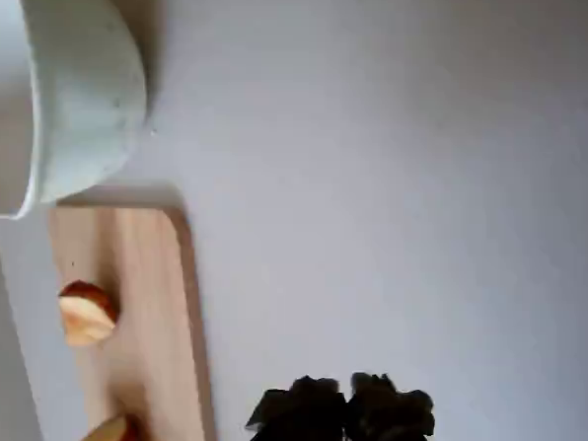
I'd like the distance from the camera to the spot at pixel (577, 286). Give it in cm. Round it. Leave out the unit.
10

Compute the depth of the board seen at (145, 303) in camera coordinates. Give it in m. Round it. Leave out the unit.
0.20

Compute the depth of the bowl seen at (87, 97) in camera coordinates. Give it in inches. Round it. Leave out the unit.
5

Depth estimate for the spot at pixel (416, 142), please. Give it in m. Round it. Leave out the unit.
0.12

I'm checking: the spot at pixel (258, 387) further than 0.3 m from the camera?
No

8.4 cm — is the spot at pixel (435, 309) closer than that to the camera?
No

